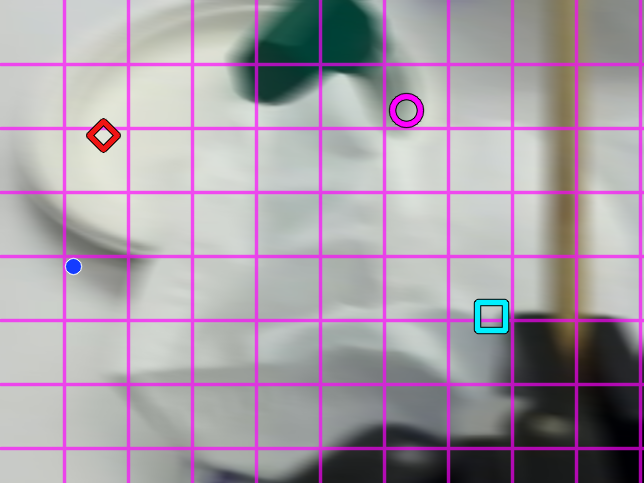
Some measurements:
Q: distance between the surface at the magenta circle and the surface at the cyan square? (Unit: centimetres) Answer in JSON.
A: {"estimate_cm": 18.2}
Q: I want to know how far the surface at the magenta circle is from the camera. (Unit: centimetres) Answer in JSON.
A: {"estimate_cm": 37.4}
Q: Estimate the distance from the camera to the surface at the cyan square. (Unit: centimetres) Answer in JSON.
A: {"estimate_cm": 20.4}
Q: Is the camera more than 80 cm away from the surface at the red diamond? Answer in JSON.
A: {"estimate": false}
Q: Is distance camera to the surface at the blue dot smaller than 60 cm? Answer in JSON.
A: {"estimate": true}
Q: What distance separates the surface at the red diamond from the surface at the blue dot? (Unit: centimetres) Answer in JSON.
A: {"estimate_cm": 6.2}
